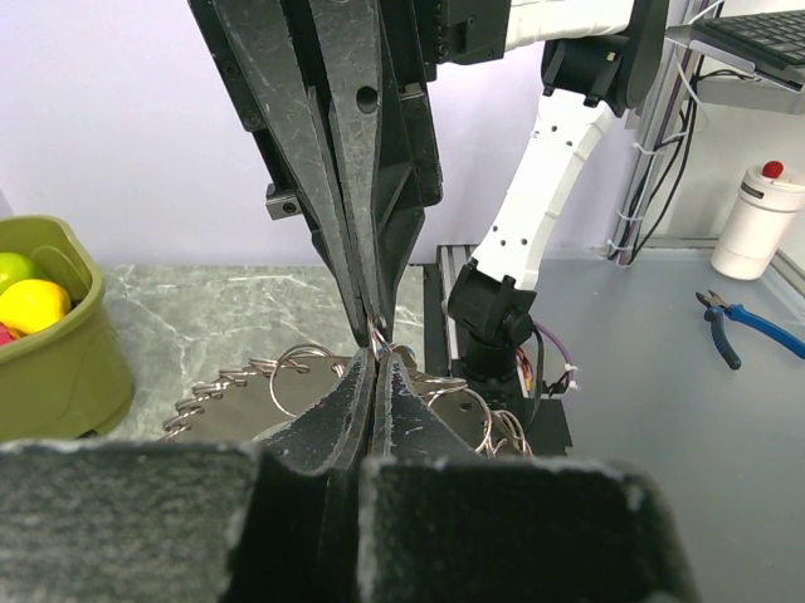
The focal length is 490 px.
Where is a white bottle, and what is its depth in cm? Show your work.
Location: (770, 201)
Edges: (738, 279), (784, 167)
Size in the image = √((784 − 738)² + (279 − 167)²) = 121 px
True size ≈ 17.2 cm
Distance from the camera = focal length × true size ÷ size in the image = 490 × 17.2 ÷ 121 = 69.7 cm
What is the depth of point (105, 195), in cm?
79.3
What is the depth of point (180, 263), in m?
0.872
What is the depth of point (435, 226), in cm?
82.5
